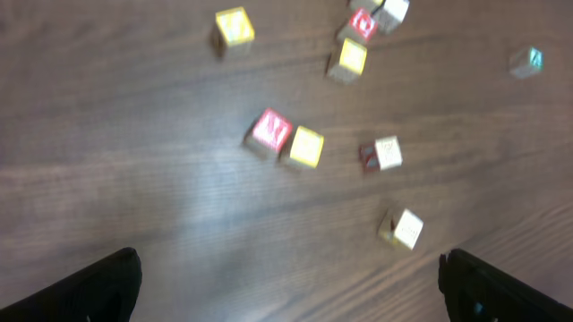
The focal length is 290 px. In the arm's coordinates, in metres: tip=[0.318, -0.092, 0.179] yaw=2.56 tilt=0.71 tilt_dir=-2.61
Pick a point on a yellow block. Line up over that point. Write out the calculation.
Yellow block: at (234, 22)
Going straight down, the gripper lands at: (214, 229)
Offset right in the picture ≈ 0.005 m
Offset up in the picture ≈ 0.192 m
Picture right, in the arm's axes = (cos(yaw), sin(yaw)) = (cos(2.56), sin(2.56)) = (-0.836, 0.549)
Picture up, in the arm's axes = (-sin(yaw), cos(yaw)) = (-0.549, -0.836)
Move = offset right × picture right + offset up × picture up = 0.005 × (-0.836, 0.549) + 0.192 × (-0.549, -0.836) = (-0.110, -0.158) m
New position = tip + move = (0.318, -0.092) + (-0.110, -0.158) = (0.208, -0.250) m
Distance to move = √((-0.110)² + (-0.158)²) = 0.193 m
Lined up before the move (within 0.02 m)? 0.193 ≥ 0.02, so no
